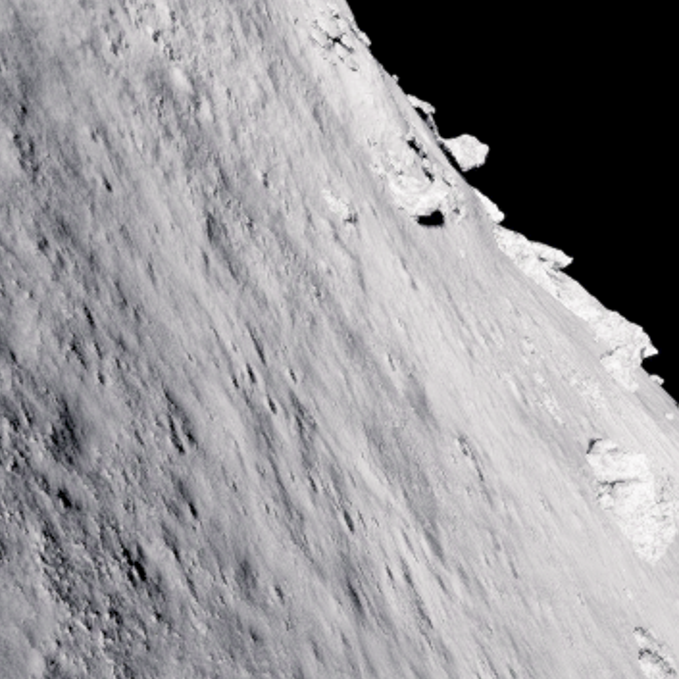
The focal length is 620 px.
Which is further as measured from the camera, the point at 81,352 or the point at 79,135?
the point at 79,135

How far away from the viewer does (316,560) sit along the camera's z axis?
13.2 meters

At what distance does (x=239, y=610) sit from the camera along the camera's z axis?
389 inches

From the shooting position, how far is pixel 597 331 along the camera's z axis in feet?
201

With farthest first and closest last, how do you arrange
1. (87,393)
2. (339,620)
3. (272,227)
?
1. (272,227)
2. (339,620)
3. (87,393)

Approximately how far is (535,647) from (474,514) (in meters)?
4.81

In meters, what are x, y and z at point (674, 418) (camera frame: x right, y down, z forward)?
(28.10, 7.19, 56.09)

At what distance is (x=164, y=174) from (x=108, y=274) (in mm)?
6248

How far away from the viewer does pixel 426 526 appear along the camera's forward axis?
19368mm

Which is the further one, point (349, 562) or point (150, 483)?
point (349, 562)

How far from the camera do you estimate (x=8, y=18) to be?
14568 mm

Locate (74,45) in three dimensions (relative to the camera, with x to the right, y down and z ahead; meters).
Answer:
(-7.13, -7.69, 16.92)

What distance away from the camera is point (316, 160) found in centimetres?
3088

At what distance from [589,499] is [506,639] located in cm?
1557

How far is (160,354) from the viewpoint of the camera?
12547mm

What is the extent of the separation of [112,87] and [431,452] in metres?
15.7

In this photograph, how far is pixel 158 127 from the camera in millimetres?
19053

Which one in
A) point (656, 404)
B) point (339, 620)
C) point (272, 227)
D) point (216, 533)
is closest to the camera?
point (216, 533)

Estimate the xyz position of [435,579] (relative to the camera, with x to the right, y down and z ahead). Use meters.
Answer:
(2.82, 7.18, 17.92)

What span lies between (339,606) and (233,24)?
86.9 ft

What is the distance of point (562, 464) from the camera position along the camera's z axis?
3321 centimetres

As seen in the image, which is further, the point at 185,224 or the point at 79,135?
the point at 185,224

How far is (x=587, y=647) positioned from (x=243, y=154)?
74.3 feet
